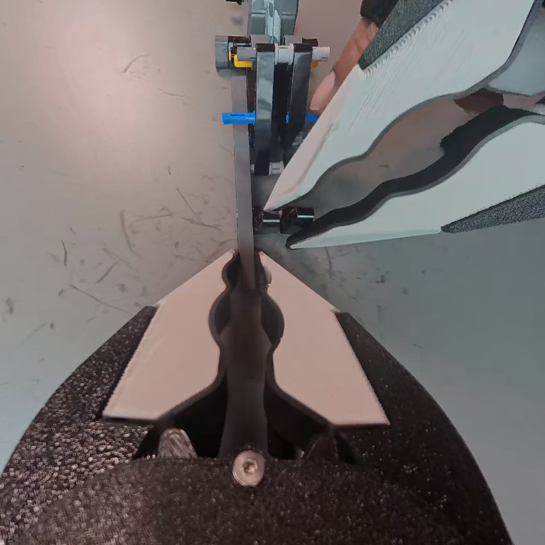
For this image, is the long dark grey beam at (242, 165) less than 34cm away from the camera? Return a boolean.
True

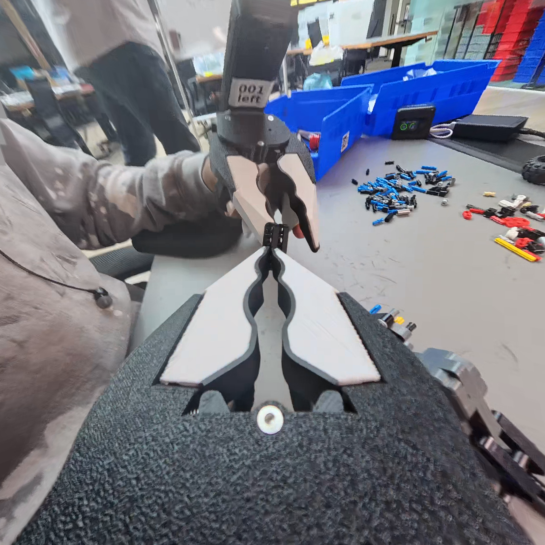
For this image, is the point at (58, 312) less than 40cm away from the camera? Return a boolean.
True

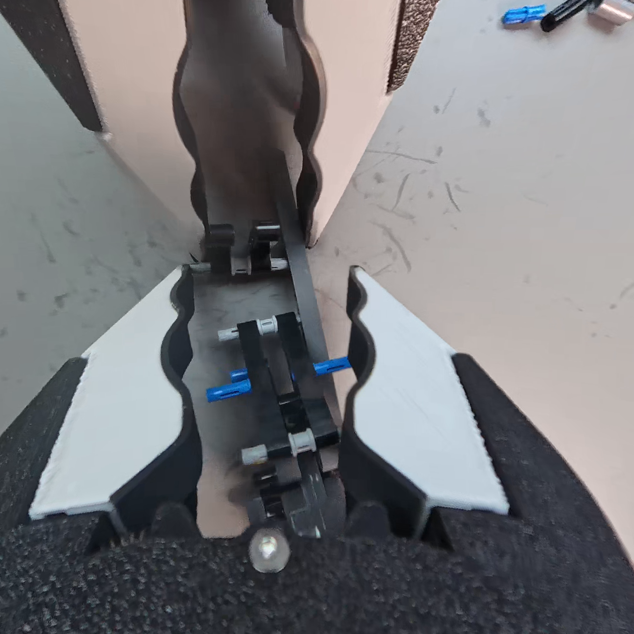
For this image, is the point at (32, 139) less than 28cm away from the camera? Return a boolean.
True

